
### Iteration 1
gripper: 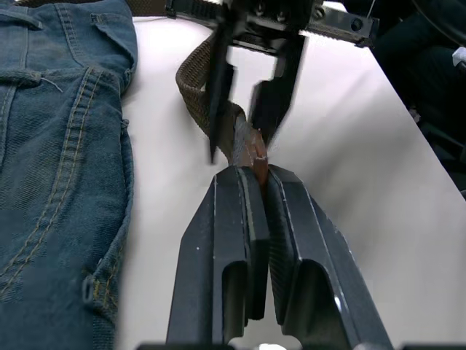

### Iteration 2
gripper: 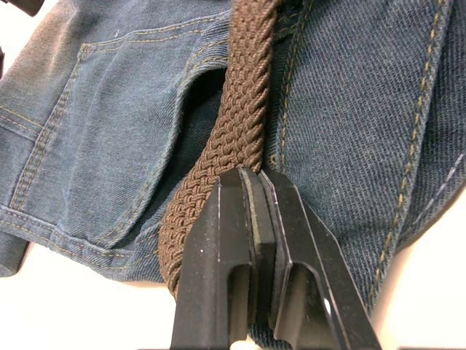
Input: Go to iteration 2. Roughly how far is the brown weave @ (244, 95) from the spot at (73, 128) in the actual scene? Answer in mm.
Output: Somewhere around 154 mm.
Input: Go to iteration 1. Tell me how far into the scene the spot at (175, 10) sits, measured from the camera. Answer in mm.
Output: Depth: 149 mm.
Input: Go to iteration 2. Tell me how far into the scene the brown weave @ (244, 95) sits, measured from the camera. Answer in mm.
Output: The depth is 97 mm.
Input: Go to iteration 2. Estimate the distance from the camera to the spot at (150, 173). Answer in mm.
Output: About 135 mm from the camera.
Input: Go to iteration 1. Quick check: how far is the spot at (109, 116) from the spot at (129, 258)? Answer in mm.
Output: approx 107 mm
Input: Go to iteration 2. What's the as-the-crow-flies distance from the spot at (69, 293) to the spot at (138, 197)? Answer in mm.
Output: Roughly 71 mm.
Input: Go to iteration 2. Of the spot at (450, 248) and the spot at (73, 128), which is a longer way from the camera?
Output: The spot at (73, 128) lies farther out.
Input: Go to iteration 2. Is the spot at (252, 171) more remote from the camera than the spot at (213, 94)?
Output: no
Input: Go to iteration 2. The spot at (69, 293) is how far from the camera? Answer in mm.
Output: The camera is 154 mm from the spot at (69, 293).
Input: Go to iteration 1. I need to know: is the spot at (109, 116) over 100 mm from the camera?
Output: yes
